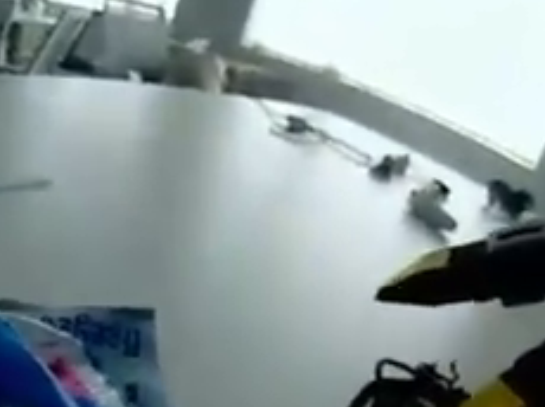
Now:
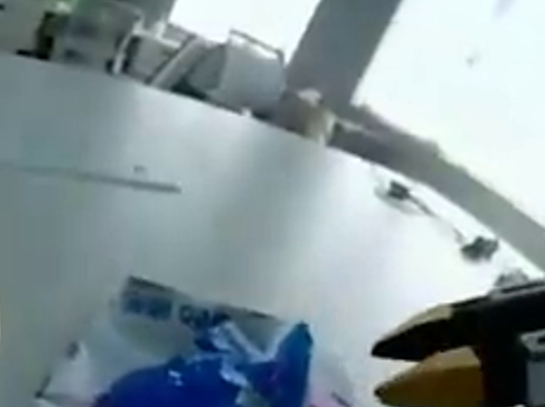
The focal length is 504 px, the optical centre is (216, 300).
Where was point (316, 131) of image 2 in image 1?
[209, 80]
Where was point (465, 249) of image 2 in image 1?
[374, 171]
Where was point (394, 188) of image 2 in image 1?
[291, 122]
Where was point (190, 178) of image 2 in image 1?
[62, 167]
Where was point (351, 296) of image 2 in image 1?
[242, 255]
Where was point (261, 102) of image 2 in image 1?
[149, 63]
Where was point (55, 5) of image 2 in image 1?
out of view
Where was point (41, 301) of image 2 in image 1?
out of view
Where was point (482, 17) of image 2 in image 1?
out of view
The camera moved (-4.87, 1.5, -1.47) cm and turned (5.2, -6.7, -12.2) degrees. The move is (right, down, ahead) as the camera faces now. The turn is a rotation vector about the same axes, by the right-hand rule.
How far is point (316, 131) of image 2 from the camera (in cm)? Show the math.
Same point in image 1: (209, 80)
Lens distortion: too large to triangulate
Depth ≈ 210.0 cm
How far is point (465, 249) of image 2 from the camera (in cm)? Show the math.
Same point in image 1: (374, 171)
Lens distortion: too large to triangulate
Depth ≈ 100.8 cm
